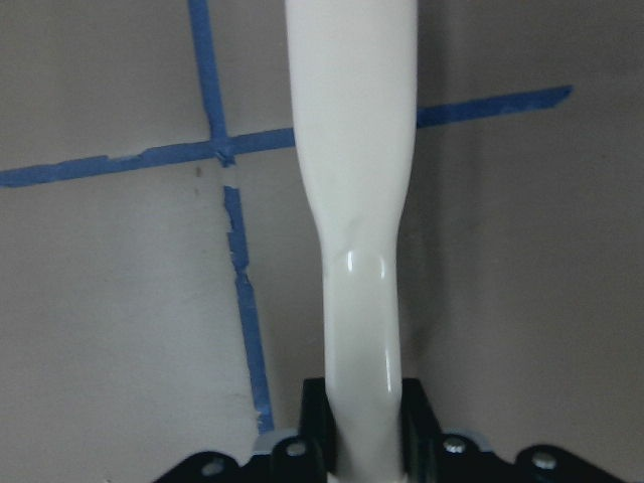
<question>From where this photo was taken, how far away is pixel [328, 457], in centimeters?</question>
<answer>14.0</answer>
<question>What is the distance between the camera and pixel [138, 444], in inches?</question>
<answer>11.3</answer>
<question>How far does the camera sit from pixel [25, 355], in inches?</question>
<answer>11.0</answer>
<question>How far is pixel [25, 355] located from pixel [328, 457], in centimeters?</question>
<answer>22.9</answer>
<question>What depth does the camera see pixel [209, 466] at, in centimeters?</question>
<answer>10.4</answer>
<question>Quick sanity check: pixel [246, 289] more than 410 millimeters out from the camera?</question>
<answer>No</answer>
